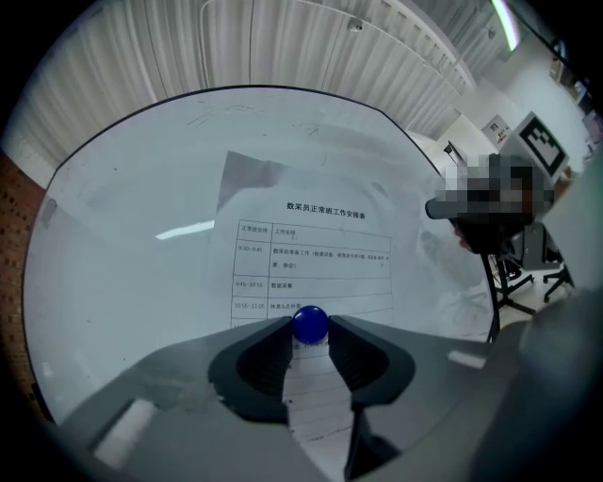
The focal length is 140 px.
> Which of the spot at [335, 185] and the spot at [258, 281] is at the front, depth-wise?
spot at [258, 281]
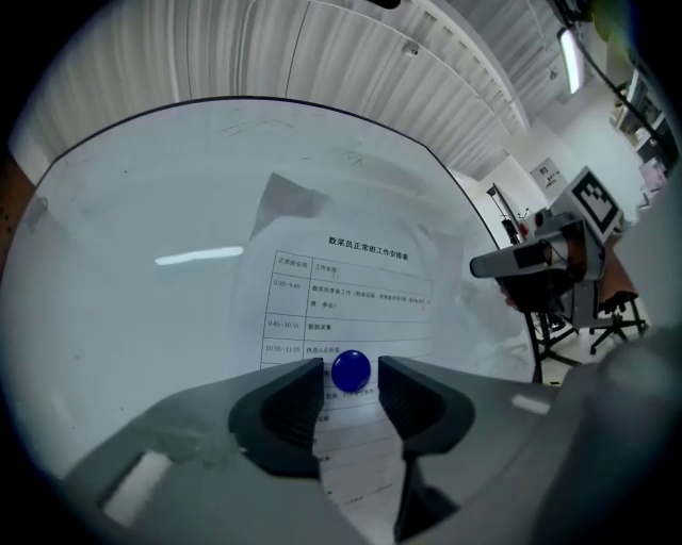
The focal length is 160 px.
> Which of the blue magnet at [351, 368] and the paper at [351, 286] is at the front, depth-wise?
blue magnet
